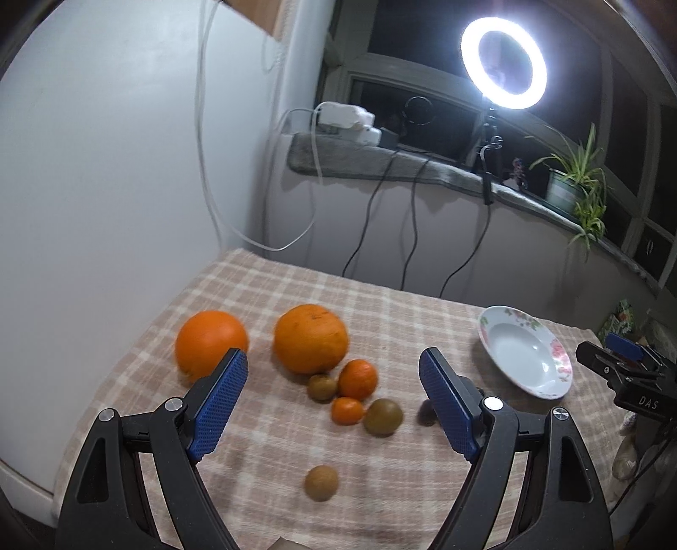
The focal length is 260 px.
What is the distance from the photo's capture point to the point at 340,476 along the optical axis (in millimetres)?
161

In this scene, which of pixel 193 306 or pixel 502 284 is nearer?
pixel 193 306

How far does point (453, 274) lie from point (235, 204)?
49.2cm

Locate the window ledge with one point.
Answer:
(381,163)

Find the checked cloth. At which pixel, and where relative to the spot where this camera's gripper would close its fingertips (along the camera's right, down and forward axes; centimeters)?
[271, 296], offset (-8.2, -1.5, 20.6)

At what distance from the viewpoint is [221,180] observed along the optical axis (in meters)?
0.347

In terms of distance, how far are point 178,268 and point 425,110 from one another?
4.108 ft

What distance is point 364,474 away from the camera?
164 millimetres

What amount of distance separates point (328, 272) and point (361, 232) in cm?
12.7

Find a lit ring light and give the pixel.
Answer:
[504, 62]

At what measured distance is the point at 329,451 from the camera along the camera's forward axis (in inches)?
7.03

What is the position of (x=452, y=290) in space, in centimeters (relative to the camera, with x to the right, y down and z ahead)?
(29.1, 2.3, 59.4)

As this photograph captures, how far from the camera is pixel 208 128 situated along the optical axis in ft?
0.871

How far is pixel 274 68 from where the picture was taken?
362 mm

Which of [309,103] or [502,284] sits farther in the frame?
[309,103]

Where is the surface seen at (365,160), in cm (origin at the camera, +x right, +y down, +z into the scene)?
(6.2, -23.6, 46.5)

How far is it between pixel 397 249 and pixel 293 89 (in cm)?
44.4

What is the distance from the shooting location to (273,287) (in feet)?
1.157

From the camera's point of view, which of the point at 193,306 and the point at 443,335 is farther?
the point at 443,335

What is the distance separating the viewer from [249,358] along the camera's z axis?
0.812 ft

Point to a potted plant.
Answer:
(571, 178)
